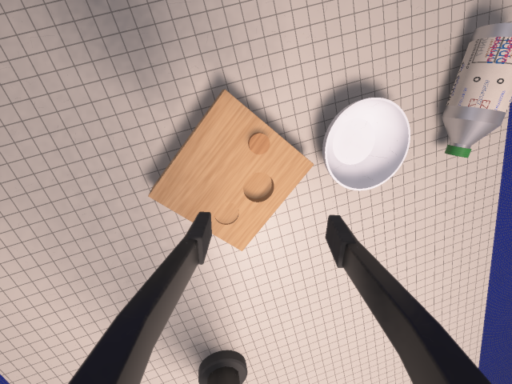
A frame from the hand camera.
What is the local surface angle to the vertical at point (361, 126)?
90°
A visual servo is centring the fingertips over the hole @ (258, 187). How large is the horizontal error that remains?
4.0 cm
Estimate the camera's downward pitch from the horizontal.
67°
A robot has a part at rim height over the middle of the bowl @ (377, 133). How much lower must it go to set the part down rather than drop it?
3.7 cm
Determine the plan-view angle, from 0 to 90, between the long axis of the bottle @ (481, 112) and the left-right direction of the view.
81°
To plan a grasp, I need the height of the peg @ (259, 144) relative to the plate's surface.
0.7 cm
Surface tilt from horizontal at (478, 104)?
45°
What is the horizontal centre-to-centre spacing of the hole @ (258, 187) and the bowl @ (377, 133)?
15.7 cm
